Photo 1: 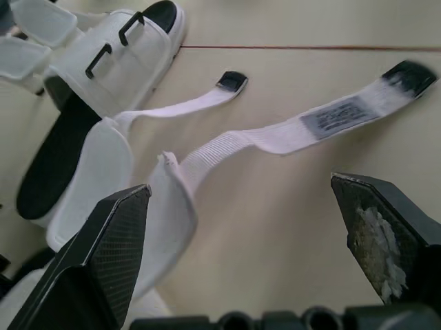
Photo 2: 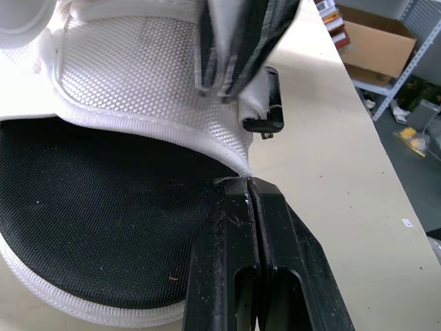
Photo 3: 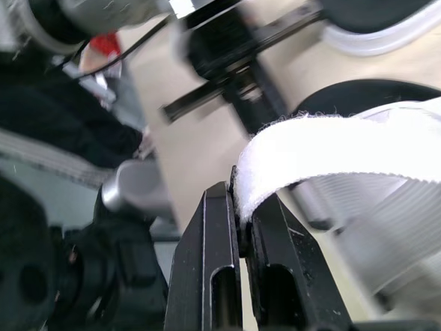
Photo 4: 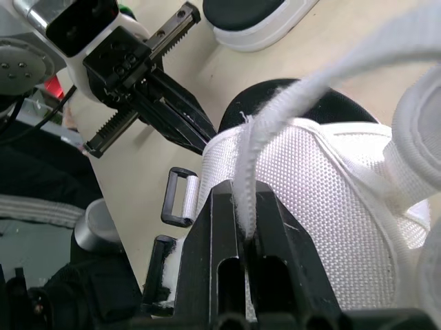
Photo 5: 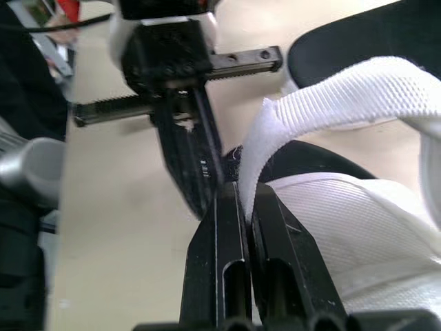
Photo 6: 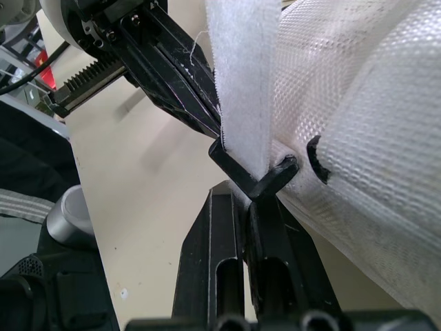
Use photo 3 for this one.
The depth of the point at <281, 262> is 6.2 centimeters.
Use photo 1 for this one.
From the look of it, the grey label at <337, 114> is 15.5 centimeters from the camera.
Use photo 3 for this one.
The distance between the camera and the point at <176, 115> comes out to 21.5 centimeters.
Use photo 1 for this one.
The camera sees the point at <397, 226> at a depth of 6.4 centimeters.
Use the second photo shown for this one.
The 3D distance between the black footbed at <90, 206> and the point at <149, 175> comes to 2.4 centimeters.
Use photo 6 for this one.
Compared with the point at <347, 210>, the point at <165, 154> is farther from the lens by 11.3 centimeters.
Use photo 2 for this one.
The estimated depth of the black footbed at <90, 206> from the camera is 9.7 centimeters.
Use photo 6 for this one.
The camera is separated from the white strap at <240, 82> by 5.8 centimeters.
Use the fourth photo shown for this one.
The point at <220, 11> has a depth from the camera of 20.2 centimeters.
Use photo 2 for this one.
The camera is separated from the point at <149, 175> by 10.8 centimeters.
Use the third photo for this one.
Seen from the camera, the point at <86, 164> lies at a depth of 75.8 centimeters.
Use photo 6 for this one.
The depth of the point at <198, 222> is 7.3 centimeters.
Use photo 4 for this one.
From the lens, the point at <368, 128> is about 10.8 centimeters away.
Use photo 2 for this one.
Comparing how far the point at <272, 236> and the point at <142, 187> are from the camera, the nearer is the point at <272, 236>.
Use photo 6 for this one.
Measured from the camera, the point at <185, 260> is 6.3 centimeters away.
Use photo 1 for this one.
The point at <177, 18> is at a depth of 26.7 centimeters.
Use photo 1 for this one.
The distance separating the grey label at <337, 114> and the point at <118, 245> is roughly 13.7 centimeters.
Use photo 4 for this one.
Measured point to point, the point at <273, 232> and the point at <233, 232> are 1.0 centimeters apart.
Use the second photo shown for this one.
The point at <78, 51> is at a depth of 8.8 centimeters.
